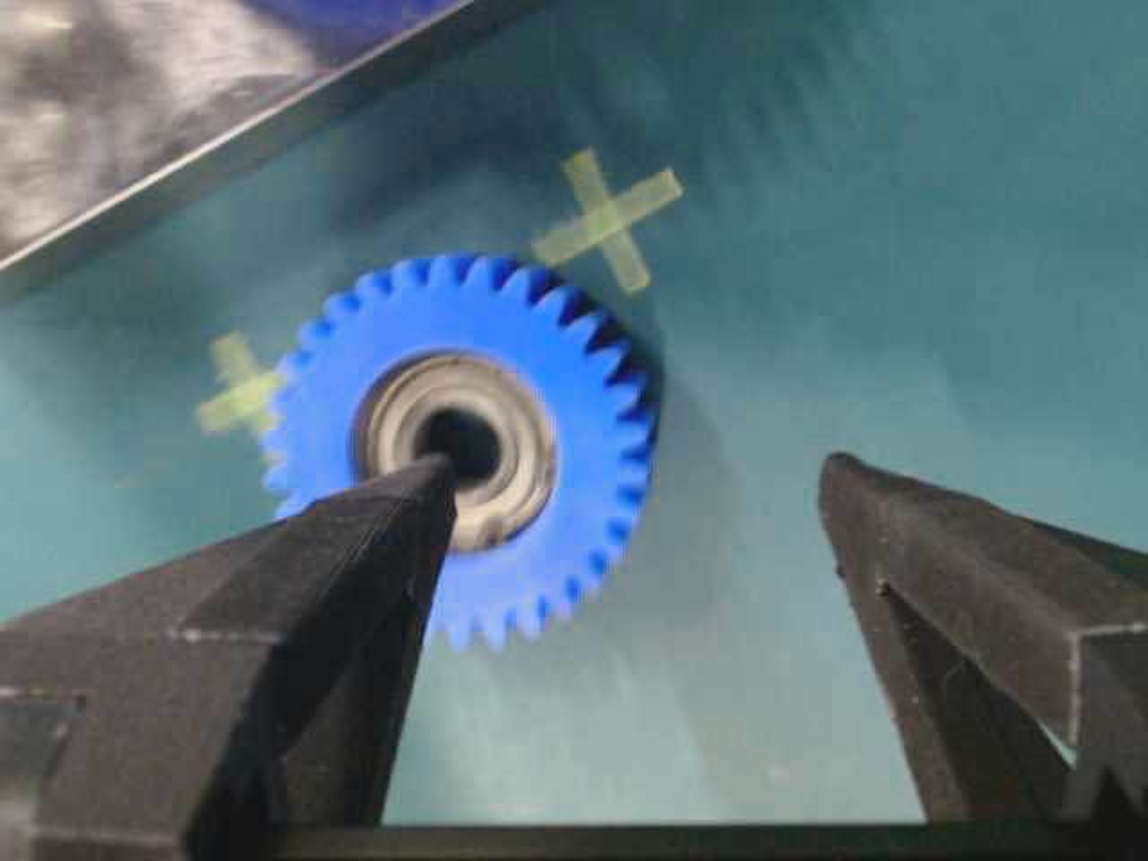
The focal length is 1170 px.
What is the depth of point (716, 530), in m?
0.198
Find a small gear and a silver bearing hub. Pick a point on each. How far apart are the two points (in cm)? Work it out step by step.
Small gear: at (469, 357), depth ≈ 18.3 cm
Silver bearing hub: at (456, 404), depth ≈ 18.7 cm
Offset in the image plane ≈ 0.8 cm
Depth offset = 18.7 - 18.3 = 0.4 cm
Straight-line distance = sqrt(offset in the image plane^2 + depth offset^2) = sqrt(0.8^2 + 0.4^2) = 0.9 cm
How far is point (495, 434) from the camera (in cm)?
18.9
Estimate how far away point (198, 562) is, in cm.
10.1
